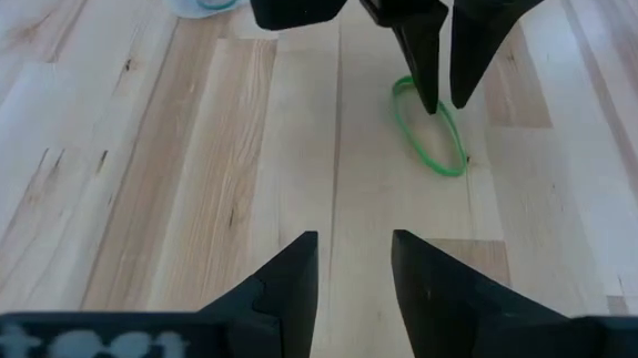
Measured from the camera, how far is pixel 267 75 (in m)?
0.243

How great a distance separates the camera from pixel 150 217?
0.643ft

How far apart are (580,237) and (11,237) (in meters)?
0.301

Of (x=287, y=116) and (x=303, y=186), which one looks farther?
(x=287, y=116)

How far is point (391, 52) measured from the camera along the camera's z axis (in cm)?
25.0

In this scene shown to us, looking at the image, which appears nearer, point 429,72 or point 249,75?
point 429,72

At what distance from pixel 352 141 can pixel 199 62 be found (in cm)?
12.3

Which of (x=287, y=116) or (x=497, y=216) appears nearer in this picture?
(x=497, y=216)

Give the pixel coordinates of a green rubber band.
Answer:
(429,137)

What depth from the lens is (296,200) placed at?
0.651 ft

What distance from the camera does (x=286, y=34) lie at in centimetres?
26.2

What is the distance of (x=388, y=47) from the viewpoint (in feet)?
0.832

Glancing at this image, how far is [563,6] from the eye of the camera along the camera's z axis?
0.885ft

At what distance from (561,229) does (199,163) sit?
0.203m

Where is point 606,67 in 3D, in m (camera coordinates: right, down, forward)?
(0.195, -0.076, 0.239)

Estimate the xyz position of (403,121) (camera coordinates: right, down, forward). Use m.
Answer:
(0.052, -0.036, 0.222)

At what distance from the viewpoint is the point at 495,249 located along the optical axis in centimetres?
18.1

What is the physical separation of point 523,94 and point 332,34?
13.6 centimetres
